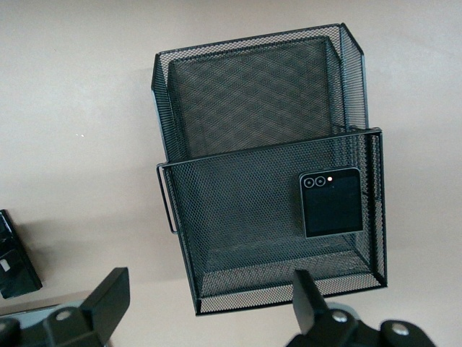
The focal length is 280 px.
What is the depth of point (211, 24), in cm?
41.7
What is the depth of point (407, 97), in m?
0.445
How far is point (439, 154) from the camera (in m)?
0.466
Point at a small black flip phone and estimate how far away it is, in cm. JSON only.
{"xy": [330, 202], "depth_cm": 33.2}
